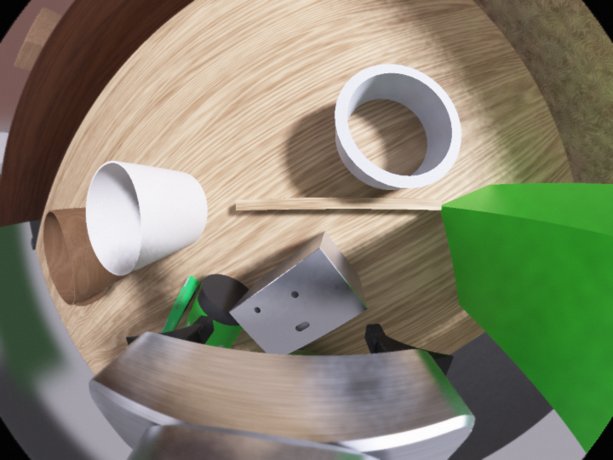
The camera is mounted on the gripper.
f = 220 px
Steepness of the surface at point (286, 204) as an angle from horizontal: 0°
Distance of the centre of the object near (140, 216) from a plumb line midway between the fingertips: 153 millimetres
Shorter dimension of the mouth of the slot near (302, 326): 5 millimetres
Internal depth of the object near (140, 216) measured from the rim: 85 millimetres
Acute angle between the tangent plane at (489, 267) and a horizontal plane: 90°
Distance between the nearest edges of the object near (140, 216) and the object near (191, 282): 31 millimetres
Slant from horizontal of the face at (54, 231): 89°
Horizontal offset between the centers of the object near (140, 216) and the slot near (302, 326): 162 millimetres
